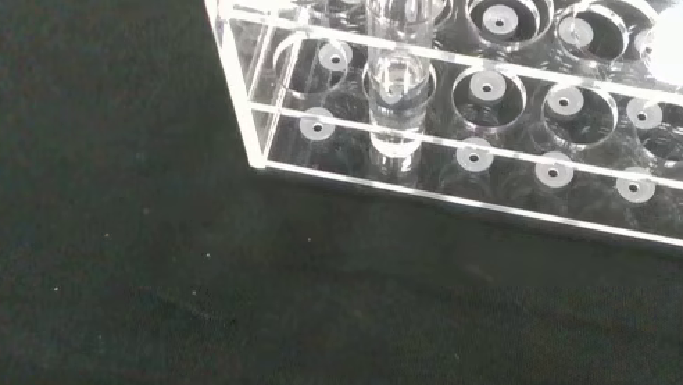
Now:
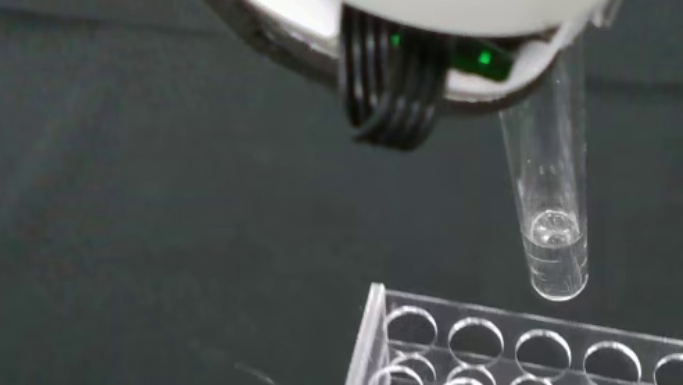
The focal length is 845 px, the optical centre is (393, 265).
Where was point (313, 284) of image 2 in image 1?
out of view
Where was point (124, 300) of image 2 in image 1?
out of view
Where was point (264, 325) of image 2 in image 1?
out of view
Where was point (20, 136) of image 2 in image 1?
out of view
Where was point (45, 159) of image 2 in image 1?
out of view
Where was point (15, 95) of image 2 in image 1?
out of view
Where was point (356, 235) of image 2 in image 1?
out of view
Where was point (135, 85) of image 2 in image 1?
out of view
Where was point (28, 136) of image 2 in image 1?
out of view
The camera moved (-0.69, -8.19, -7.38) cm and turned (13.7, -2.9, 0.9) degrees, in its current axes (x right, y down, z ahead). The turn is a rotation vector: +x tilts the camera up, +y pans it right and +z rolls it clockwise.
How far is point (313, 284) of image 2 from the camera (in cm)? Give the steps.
Same point in image 1: out of view, so can't triangulate
Depth ≈ 40.3 cm
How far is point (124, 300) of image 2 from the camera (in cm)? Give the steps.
Same point in image 1: out of view, so can't triangulate
Depth ≈ 39.9 cm
